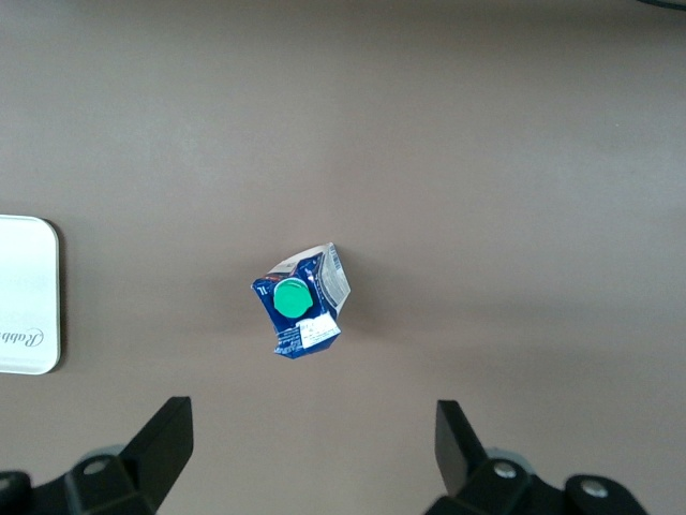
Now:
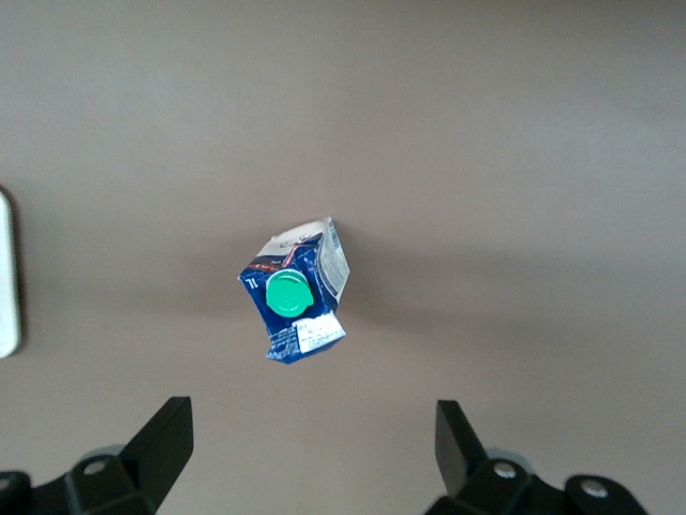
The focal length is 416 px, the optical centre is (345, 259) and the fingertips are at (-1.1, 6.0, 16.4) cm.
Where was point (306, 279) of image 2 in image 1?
[306, 285]
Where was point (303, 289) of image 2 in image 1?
[304, 293]
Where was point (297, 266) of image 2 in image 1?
[299, 275]
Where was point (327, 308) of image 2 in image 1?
[324, 309]
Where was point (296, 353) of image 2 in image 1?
[299, 349]
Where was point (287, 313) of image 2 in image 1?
[291, 314]
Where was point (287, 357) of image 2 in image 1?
[292, 353]
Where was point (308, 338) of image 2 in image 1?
[309, 336]
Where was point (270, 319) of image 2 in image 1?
[277, 319]
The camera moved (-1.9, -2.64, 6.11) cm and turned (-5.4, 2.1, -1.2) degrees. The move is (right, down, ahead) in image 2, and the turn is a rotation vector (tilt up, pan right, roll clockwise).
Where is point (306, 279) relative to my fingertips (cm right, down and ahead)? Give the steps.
Match in image 1: (306, 285)
Lens distortion: small
Corrected for the turn = (306, 285) rotated by (5.4, -2.1, 1.2) degrees = (290, 245)
Shift in y = 245 - 279 = -34 px
Pixels from centre = 245 - 259 = -14 px
Depth = (focal length * move down - pixels from centre * move ahead) / shift = (416 * (-2.64) - (-14) * 6.11) / (-34) = (-1098.24 - (-85.54)) / (-34) = -1012.7 / (-34) = 29.8 cm
Right of the camera = (x - centre x) * depth / focal length = (306 - 345) * 29.8 / 416 = -2.8 cm
Down from the camera = (y - centre y) * depth / focal length = (279 - 259) * 29.8 / 416 = 1.4 cm
Offset = (right, down, depth) - fingertips = (-2.8, 1.4, 29.8) - (-1.1, 6.0, 16.4) = (-1.7, -4.6, 13.4) cm
Between the fingers? no
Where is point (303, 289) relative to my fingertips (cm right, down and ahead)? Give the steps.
Match in image 1: (304, 293)
Lens distortion: small
Corrected for the turn = (304, 293) rotated by (5.4, -2.1, 1.2) degrees = (288, 253)
Shift in y = 253 - 289 = -36 px
Pixels from centre = 253 - 259 = -6 px
Depth = (focal length * move down - pixels from centre * move ahead) / shift = (416 * (-2.64) - (-6) * 6.11) / (-36) = (-1098.24 - (-36.66)) / (-36) = -1061.58 / (-36) = 29.5 cm
Right of the camera = (x - centre x) * depth / focal length = (303 - 345) * 29.5 / 416 = -3.0 cm
Down from the camera = (y - centre y) * depth / focal length = (289 - 259) * 29.5 / 416 = 2.1 cm
Offset = (right, down, depth) - fingertips = (-3.0, 2.1, 29.5) - (-1.1, 6.0, 16.4) = (-1.9, -3.9, 13.1) cm
Between the fingers? no
